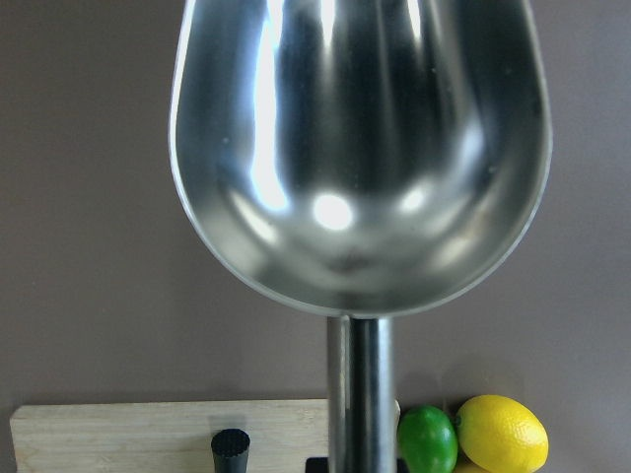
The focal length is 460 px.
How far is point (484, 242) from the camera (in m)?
0.132
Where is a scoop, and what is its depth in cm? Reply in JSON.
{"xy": [360, 143], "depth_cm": 13.4}
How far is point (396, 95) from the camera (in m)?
0.133
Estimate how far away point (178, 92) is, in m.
0.132
